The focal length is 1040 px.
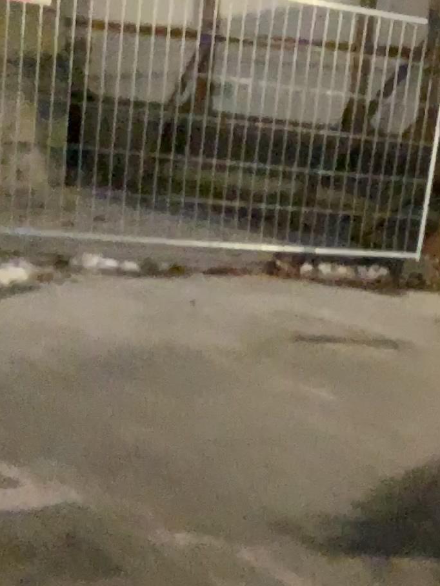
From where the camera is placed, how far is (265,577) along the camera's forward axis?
304cm

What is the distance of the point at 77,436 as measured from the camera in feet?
13.4

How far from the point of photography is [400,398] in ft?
15.1

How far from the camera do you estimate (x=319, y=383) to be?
4.73m

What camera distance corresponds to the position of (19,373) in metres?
4.67

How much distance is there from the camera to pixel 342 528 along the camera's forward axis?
133 inches

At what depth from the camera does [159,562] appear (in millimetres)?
3121

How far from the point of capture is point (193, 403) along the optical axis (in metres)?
4.46
